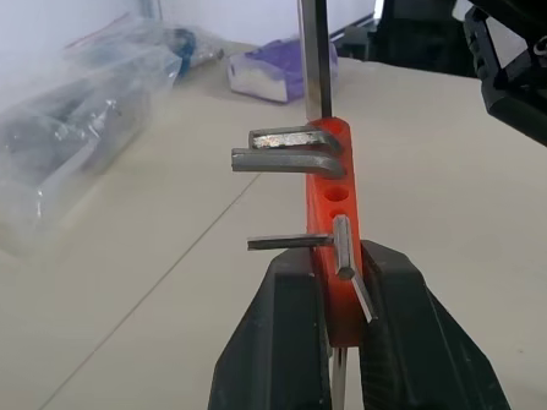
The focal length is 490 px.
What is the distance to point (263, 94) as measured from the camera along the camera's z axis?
22.65 inches

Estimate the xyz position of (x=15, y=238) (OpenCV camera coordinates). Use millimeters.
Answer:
(-194, 25, 369)

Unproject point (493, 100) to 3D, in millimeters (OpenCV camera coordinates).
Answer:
(51, -24, 110)

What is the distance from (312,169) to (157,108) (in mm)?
485

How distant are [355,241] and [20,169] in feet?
1.191

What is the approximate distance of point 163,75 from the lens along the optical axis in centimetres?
53.2

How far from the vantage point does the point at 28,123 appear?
412 mm

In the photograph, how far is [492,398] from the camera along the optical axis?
2.39 inches

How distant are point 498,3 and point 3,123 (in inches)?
16.17

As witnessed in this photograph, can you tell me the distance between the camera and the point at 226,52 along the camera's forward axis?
2.235 feet

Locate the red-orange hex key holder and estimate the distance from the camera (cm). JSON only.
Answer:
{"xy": [329, 184], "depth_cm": 8.7}

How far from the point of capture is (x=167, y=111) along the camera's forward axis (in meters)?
0.554

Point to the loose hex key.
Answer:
(312,18)

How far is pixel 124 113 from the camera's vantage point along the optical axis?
474 mm

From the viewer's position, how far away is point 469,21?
12.6 centimetres

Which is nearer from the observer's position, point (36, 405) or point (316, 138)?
point (316, 138)

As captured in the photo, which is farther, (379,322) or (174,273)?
(174,273)

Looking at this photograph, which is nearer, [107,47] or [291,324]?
[291,324]

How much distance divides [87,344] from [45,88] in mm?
303
